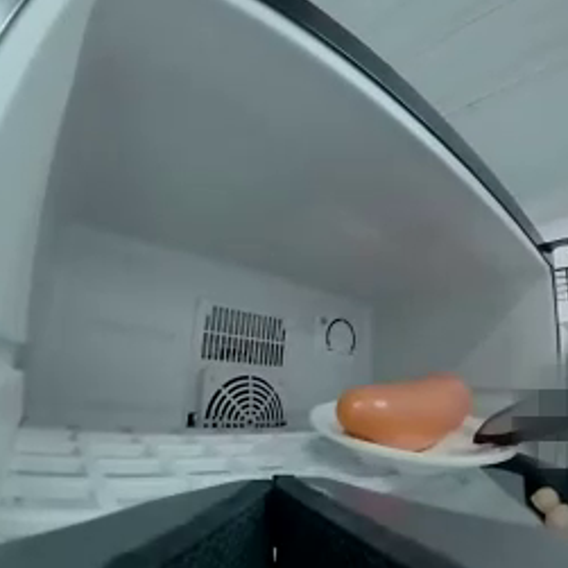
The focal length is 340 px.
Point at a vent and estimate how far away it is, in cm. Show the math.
Location: (231, 336)
Endpoints: (240, 364), (245, 310)
Size in pixels = sqrt((245 - 240)**2 + (364 - 310)**2) = 54 px
Actual size ~ 4.8 cm
Distance = focal length * actual size / size in pixels = 340 * 4.8 / 54 = 30.2 cm
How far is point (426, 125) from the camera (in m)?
0.137
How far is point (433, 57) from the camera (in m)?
1.543
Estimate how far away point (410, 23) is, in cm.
135.9
